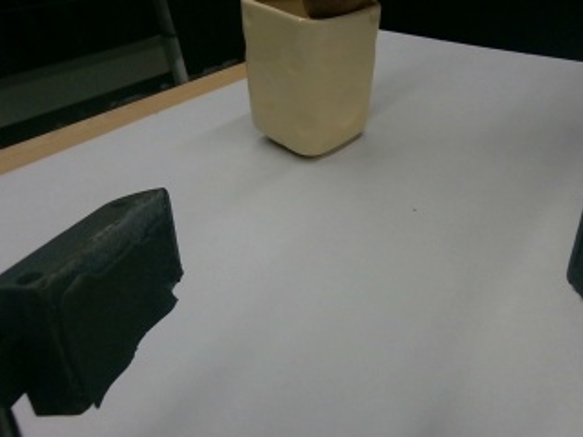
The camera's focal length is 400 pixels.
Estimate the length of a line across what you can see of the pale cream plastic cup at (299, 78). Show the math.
Physical size ≈ 9.9 cm
Endpoints: (248, 78), (372, 78)
Apparent size = 372 - 248 = 124 px
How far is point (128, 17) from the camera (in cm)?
145.2
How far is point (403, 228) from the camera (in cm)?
26.1
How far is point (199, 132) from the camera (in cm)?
37.1
